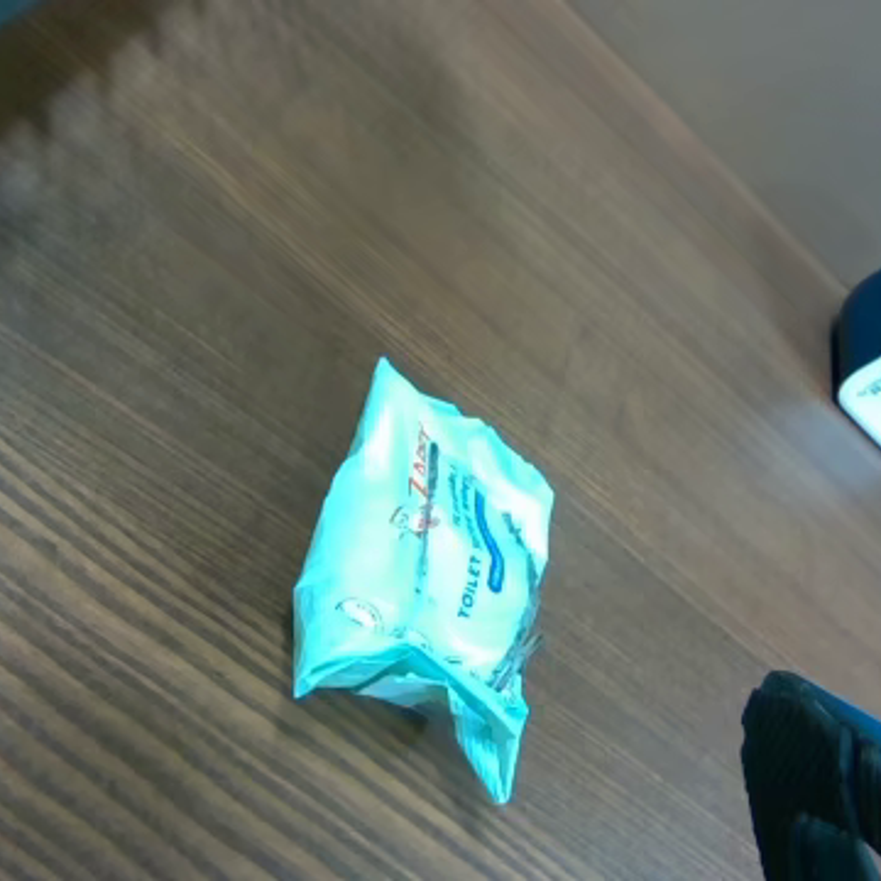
How should I move, left or right, to get my gripper in line with the teal packet at [414, 595]?
1: left
2: right
2
How far from the camera would you say the teal packet at [414, 595] is?
1: 80 cm
2: 157 cm
3: 21 cm
4: 41 cm
3
